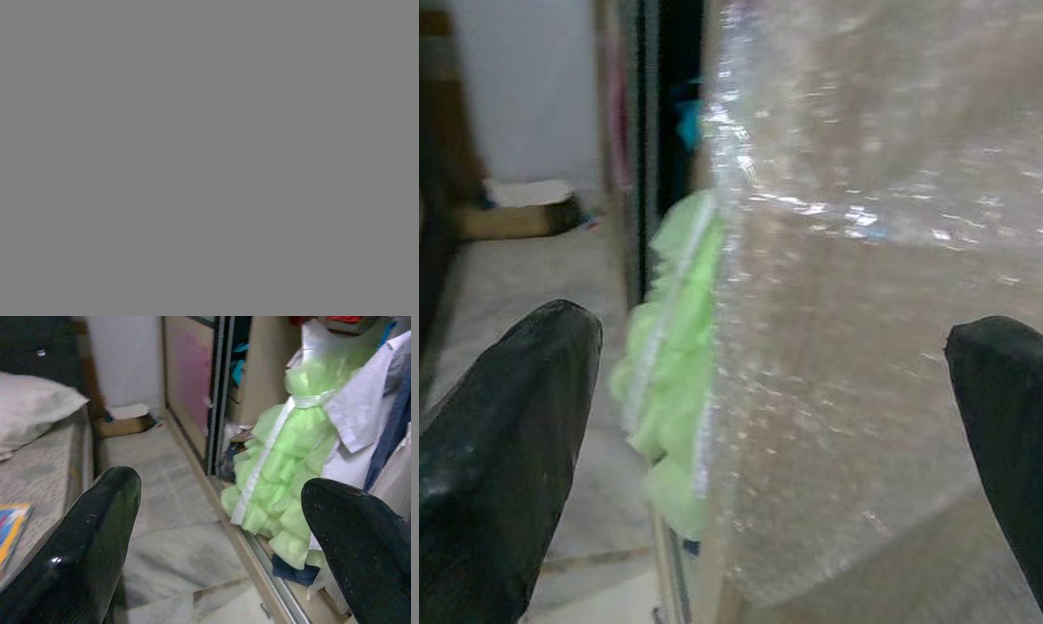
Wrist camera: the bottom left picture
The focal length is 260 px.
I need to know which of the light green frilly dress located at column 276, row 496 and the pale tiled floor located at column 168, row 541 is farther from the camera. The pale tiled floor
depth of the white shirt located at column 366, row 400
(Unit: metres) Roughly 0.458 m
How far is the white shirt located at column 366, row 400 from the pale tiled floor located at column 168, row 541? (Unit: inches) Roughly 30.2 in
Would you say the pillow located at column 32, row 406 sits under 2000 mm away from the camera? Yep
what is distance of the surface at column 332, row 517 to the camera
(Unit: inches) Roughly 3.2 in
